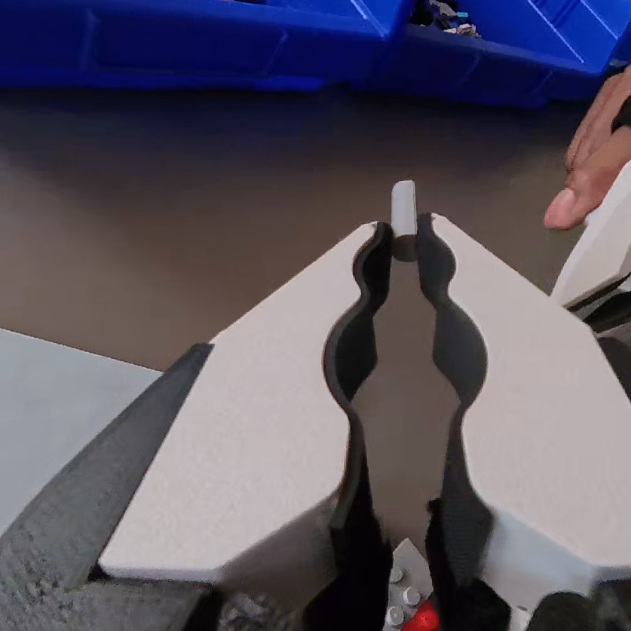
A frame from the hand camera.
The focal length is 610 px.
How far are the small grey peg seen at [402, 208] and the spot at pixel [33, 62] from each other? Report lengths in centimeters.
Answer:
14.3 centimeters.
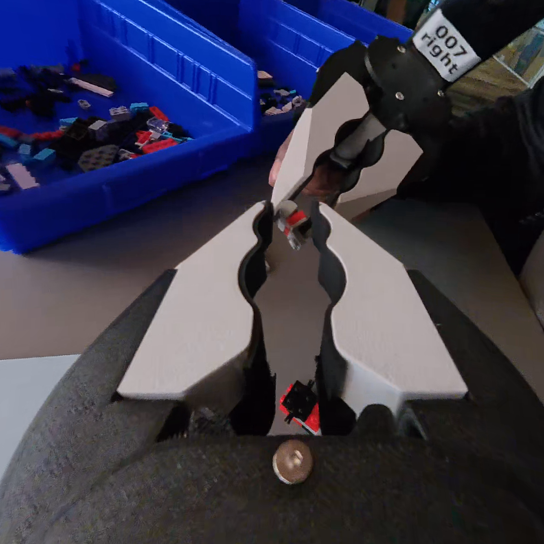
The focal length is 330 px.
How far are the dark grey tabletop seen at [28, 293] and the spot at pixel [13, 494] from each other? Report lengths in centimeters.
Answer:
19.2 centimeters.
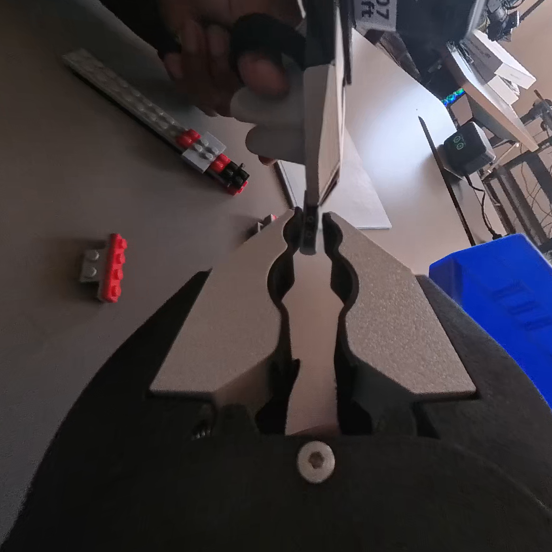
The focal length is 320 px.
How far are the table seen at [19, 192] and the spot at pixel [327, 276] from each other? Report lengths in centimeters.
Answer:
18.0 centimeters.
